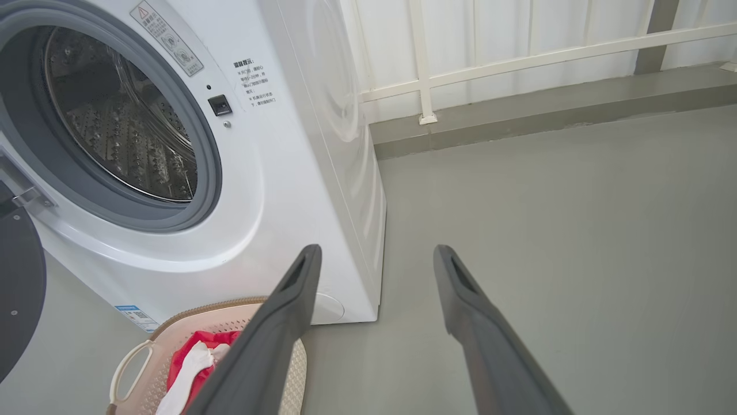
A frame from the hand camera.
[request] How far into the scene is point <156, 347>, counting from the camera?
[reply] Approximately 49.9 cm
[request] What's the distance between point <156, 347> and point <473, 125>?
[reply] Approximately 107.7 cm
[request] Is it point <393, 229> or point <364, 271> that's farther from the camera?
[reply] Point <393, 229>
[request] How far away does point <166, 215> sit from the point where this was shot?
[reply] Approximately 46.4 cm
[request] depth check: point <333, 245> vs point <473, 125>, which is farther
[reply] Point <473, 125>
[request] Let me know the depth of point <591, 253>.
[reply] Approximately 55.1 cm
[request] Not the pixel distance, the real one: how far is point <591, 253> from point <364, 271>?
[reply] Approximately 45.2 cm
